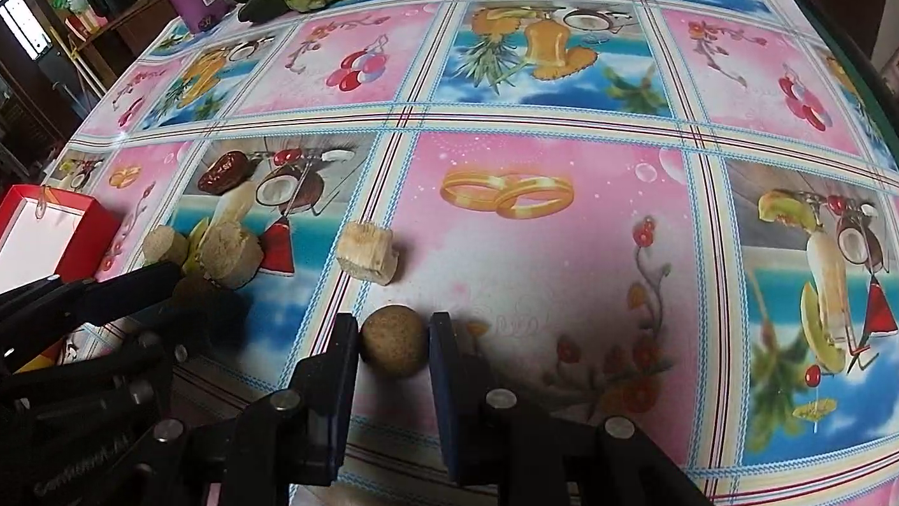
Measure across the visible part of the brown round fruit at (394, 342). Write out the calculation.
True span ≈ 2.3 cm
Edge pixels: (394, 304), (394, 378)
Span in pixels = 378 - 304 = 74 px
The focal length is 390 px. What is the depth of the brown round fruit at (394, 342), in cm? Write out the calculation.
Depth = focal length * true span / span in pixels = 390 * 2.3 / 74 = 12.1 cm
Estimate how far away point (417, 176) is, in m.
0.162
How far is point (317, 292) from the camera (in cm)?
14.5
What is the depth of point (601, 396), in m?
0.096
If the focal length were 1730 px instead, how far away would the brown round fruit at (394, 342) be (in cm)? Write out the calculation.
Depth = focal length * true span / span in pixels = 1730 * 2.3 / 74 = 53.8 cm
